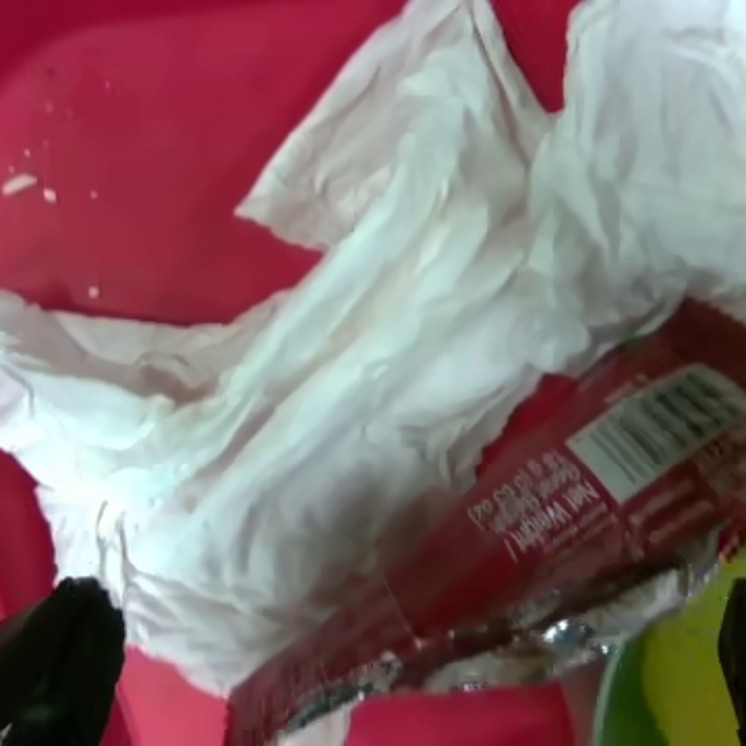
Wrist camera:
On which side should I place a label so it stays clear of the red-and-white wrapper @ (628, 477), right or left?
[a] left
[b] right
a
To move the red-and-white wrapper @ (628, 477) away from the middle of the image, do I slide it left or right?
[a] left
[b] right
b
